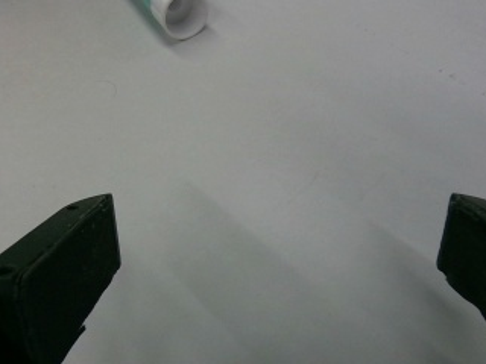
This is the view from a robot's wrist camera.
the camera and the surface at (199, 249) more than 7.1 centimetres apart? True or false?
true

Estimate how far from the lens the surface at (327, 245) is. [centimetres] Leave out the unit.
11.6

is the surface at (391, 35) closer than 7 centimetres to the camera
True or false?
false

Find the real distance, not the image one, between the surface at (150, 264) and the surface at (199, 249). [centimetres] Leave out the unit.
1.8

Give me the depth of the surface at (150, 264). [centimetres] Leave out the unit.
11.8

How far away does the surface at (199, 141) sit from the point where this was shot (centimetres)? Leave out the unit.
14.2

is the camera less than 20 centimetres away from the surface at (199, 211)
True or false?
true

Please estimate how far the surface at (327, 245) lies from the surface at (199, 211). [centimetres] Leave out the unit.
4.9

